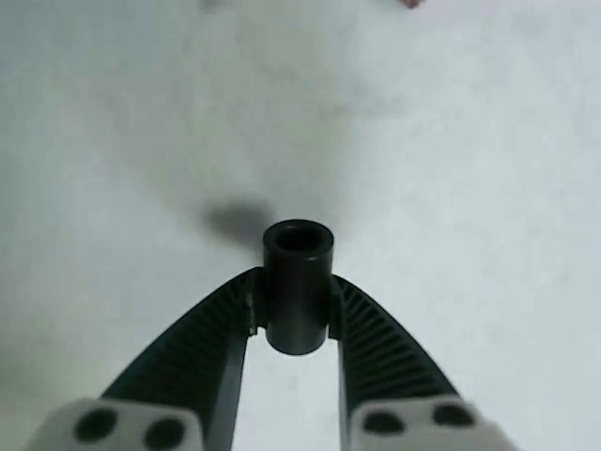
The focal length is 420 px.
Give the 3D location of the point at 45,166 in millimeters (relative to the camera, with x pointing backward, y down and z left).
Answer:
(-123, -17, 76)

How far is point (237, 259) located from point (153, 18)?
0.241ft

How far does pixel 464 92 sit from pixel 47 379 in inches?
6.86

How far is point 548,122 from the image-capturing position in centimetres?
11.9

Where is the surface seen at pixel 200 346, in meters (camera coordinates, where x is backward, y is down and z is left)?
(-0.097, 0.028, 0.025)

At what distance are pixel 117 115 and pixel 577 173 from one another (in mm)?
135

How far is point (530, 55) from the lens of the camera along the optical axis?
0.369 ft

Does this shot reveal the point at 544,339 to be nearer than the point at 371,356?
No

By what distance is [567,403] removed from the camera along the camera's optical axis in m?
0.16

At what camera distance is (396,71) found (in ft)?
0.38

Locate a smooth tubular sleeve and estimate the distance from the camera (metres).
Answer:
(299,273), 0.115 metres

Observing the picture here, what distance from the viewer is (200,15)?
0.358 feet

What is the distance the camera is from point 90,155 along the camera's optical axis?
12.4 cm

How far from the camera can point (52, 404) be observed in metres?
0.17

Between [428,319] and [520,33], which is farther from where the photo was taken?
[428,319]

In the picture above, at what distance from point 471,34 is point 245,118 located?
0.211ft

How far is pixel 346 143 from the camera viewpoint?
0.12m
